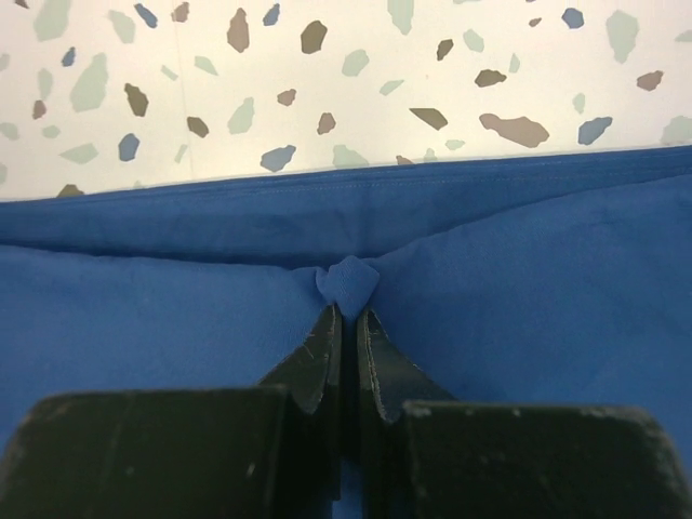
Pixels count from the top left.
[request] Let me check the distance from the surface at (355, 228) to the surface at (311, 394). Give it in centimeters.
[reply] 13.4 centimetres.
[request] Let me check the distance from the surface at (510, 160) to the surface at (408, 108). Give it in centimeters.
[reply] 5.3 centimetres.
[request] Let me check the distance from the surface at (385, 170) to the surface at (273, 95). Give it in centimeters.
[reply] 6.9 centimetres.
[request] The surface at (311, 394) or the surface at (273, 95): which one is farther away from the camera?
[reply] The surface at (273, 95).
[request] Need depth of the surface at (408, 108) from the camera. Give it in centimeters.
[reply] 20.1 centimetres.
[request] Tell me how far into the scene the surface at (355, 228) sits, measured from the camera. Give it in centimeters.
[reply] 20.3 centimetres.
[request] What depth would a depth sensor at the camera report for the surface at (385, 170)? Give it in centimeters.
[reply] 20.3 centimetres.
[request] Is it more than 40 centimetres from the camera to the surface at (510, 160)? Yes or no?
[reply] No.
